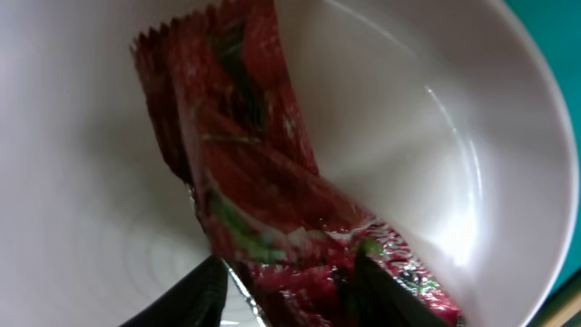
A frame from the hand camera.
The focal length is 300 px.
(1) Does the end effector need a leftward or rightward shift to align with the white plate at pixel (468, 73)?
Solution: right
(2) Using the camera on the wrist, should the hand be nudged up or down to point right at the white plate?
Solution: up
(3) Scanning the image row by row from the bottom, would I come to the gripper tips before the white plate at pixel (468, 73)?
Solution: yes
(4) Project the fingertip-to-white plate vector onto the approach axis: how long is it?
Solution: 0.6cm
